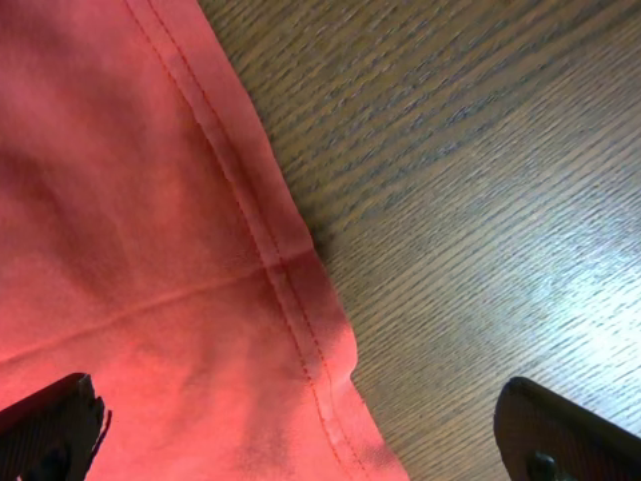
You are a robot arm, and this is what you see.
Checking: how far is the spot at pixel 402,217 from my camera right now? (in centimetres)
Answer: The spot at pixel 402,217 lies at roughly 14.4cm from the camera.
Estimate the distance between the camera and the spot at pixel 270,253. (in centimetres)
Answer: Seen from the camera, the spot at pixel 270,253 lies at a depth of 14.3cm.
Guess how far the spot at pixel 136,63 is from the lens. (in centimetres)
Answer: The distance between the lens and the spot at pixel 136,63 is 13.1cm.
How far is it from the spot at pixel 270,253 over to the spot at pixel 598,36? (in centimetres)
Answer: As the crow flies, the spot at pixel 270,253 to the spot at pixel 598,36 is 11.8cm.
